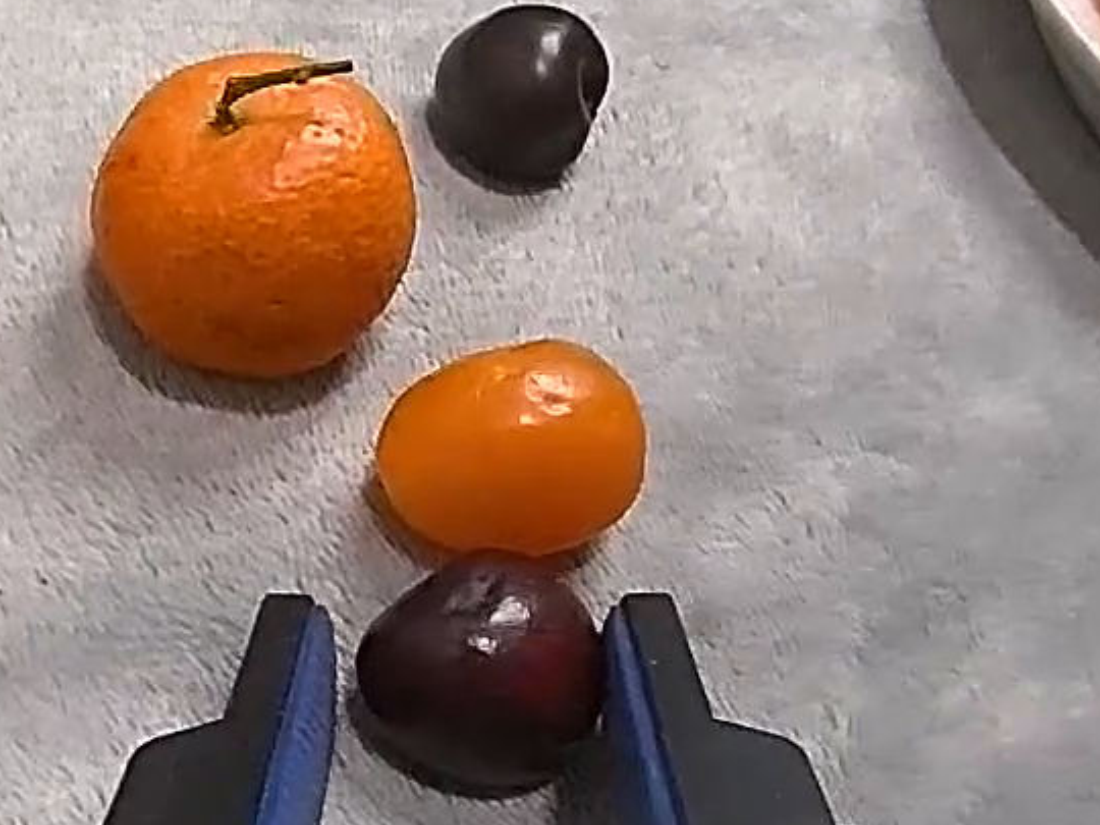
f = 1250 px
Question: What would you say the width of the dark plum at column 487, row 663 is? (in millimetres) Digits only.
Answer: 24

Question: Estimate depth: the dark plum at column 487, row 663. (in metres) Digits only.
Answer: 0.114

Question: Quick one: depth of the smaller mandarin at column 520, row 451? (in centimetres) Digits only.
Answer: 12.7

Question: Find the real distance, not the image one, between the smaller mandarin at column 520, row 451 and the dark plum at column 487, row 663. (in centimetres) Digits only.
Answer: 2.3

